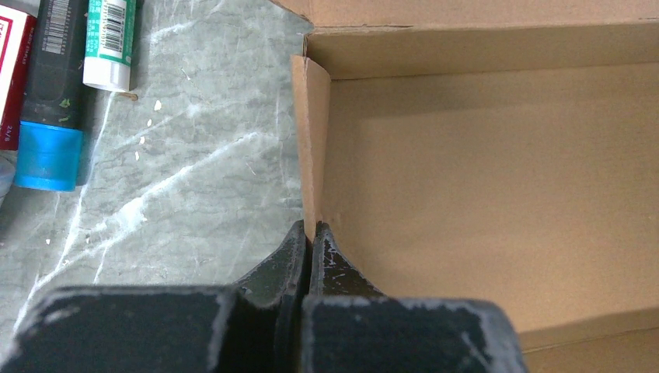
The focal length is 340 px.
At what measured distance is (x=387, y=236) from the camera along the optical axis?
0.644 feet

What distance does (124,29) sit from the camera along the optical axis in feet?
0.539

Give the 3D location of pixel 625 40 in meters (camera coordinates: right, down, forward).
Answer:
(0.143, -0.071, 0.160)

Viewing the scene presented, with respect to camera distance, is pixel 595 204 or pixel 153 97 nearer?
pixel 153 97

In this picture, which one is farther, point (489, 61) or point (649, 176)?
point (649, 176)

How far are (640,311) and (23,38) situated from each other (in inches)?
15.48

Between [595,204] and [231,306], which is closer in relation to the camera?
[231,306]

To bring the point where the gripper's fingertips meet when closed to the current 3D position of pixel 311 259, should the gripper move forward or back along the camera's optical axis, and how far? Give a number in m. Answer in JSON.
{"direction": "back", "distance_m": 0.046}

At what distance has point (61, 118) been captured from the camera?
0.537 ft

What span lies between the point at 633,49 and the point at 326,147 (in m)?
0.171

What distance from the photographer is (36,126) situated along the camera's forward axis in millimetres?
162

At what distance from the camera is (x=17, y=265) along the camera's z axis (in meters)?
0.181

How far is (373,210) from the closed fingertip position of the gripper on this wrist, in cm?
5.5

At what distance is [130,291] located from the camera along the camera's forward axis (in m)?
0.034

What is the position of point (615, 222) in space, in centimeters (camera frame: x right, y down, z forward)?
(18.5, 2.2, 21.4)

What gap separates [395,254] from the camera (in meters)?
0.198

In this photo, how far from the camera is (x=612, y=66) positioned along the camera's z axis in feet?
0.673

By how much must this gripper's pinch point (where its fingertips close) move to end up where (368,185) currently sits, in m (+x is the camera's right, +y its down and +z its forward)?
(0.029, -0.019, 0.043)

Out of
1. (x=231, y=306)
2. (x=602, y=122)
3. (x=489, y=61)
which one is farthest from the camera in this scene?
(x=602, y=122)

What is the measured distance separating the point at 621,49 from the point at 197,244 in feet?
0.820

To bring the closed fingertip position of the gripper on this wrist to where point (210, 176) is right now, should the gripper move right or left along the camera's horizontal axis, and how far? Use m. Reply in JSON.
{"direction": "left", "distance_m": 0.060}

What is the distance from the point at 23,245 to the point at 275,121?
0.501 feet

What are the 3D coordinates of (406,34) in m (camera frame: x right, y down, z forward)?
(0.031, -0.062, 0.134)

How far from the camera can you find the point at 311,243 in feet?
0.380

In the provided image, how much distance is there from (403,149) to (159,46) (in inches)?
5.75

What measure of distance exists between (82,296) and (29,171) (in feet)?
0.592

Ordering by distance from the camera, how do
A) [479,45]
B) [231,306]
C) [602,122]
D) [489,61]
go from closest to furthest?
[231,306]
[479,45]
[489,61]
[602,122]
